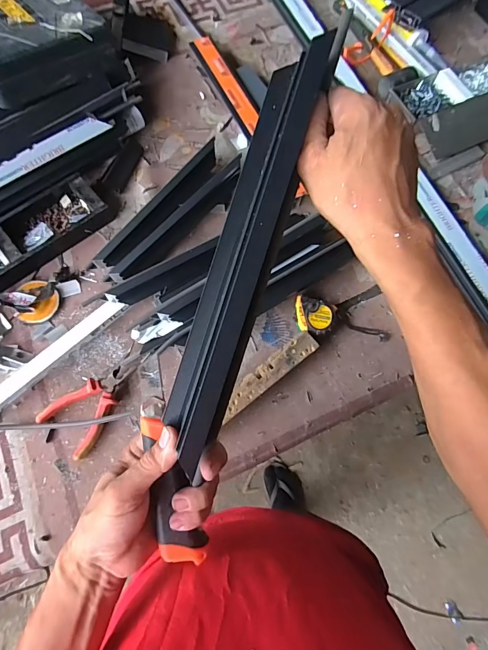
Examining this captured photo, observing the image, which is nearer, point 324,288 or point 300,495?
point 324,288

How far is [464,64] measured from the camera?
84.1 centimetres

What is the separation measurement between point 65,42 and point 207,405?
30.26 inches

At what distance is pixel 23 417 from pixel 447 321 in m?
0.63

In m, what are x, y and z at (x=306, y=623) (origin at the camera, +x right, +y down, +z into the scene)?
(0.040, 0.191, 0.242)

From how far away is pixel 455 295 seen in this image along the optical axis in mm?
259

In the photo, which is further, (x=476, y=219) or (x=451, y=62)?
(x=451, y=62)

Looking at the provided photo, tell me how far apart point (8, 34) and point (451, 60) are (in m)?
0.91

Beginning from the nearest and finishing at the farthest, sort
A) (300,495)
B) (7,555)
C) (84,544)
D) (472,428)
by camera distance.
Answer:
(472,428)
(84,544)
(7,555)
(300,495)

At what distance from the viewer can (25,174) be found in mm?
666

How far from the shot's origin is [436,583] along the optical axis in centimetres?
112.7

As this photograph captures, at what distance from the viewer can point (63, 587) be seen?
0.29 metres

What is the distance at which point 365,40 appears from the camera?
32.93 inches

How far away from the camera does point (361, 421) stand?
1.26 m

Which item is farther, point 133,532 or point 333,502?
point 333,502

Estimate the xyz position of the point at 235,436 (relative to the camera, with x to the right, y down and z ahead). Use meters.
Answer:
(-0.014, 0.181, 0.612)

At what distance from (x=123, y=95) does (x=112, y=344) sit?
48.0 centimetres

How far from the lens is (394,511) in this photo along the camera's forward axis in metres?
1.21

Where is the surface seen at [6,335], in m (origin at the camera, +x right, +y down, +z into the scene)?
(-0.413, 0.018, 0.658)

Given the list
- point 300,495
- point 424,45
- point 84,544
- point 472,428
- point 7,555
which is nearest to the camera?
point 472,428

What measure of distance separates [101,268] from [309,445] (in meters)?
0.89

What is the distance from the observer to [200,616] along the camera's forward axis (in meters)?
0.27

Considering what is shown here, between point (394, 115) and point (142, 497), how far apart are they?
0.33 meters
